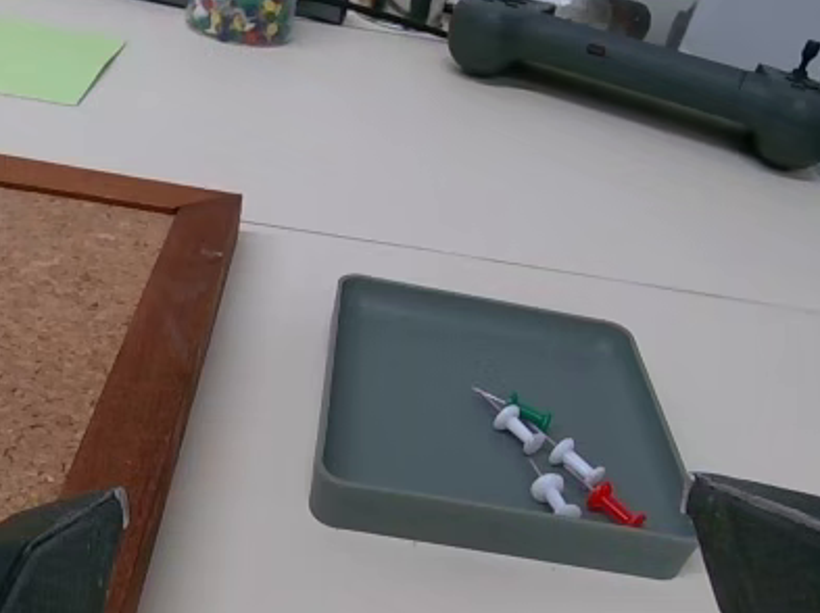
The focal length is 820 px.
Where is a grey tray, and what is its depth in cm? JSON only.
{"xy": [380, 424], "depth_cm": 20.8}
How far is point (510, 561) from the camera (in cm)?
18.7
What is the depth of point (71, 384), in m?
0.19
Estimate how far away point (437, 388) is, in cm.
22.5
